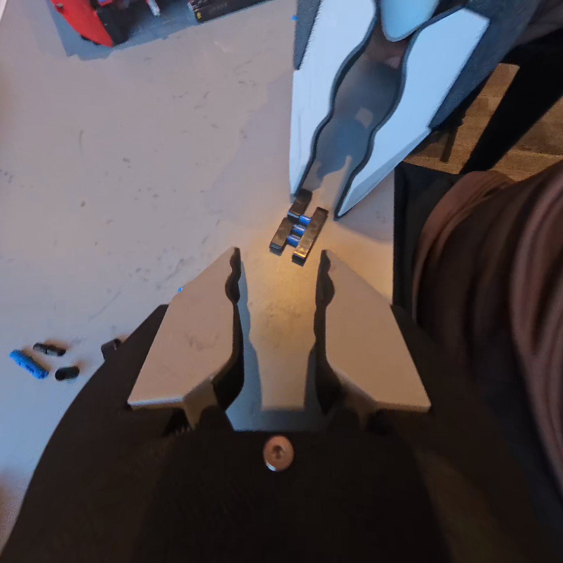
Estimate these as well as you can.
Prompt: So is pixel (66, 320) further from the camera than 300 millimetres, would you say? Yes or no?
Response: no

Prompt: Please determine how far apart pixel (555, 190) and pixel (149, 331) are. Tell me briefly.
Response: Estimated: 237 millimetres.

Prompt: How far does pixel (17, 323) lie from the point of view of this shot? Tell me briefly.
Response: Estimated at 157 millimetres.

Prompt: Distance from pixel (66, 320) to pixel (453, 81)? Tell me briefly.
Response: About 244 millimetres apart.

Prompt: I'd like the distance from the camera to pixel (106, 255). Tell me briefly.
Response: I'd say 166 millimetres.

Prompt: What margin of depth does pixel (555, 190) have over pixel (149, 331)? Tell me briefly.
Response: About 75 millimetres.

Prompt: Compare the depth of pixel (453, 81) and pixel (95, 404). Which is farther? Tell me briefly.
Response: My answer is pixel (453, 81).

Prompt: I need the actual distance from pixel (106, 255) to pixel (17, 323), not the on-screen one. Tell me briefly.
Response: They're about 65 millimetres apart.

